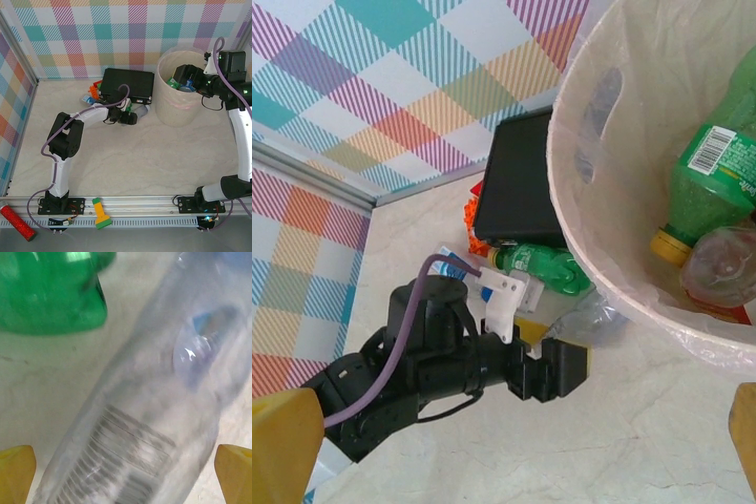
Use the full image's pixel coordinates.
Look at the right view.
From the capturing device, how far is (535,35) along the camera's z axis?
523mm

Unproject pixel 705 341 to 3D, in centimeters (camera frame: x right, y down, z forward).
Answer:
(8.4, 3.7, 16.8)

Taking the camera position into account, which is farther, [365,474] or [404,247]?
[404,247]

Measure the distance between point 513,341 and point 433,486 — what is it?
0.319 metres

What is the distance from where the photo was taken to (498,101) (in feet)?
2.115

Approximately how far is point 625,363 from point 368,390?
0.298m

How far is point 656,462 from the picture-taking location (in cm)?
43.2

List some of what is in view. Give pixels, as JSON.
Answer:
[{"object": "bin", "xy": [607, 242]}]

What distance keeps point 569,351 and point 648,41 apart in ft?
0.952

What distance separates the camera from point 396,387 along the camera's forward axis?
350 millimetres

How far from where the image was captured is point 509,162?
63.0 centimetres

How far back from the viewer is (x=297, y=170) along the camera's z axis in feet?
2.884

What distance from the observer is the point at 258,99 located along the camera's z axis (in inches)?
27.48

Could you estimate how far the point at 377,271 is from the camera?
0.876m

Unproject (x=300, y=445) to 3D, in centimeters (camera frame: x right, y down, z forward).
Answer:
(-4.2, 4.0, 8.7)

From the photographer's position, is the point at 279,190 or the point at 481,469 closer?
the point at 481,469

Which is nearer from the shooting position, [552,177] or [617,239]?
[552,177]

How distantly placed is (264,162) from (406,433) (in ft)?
1.944
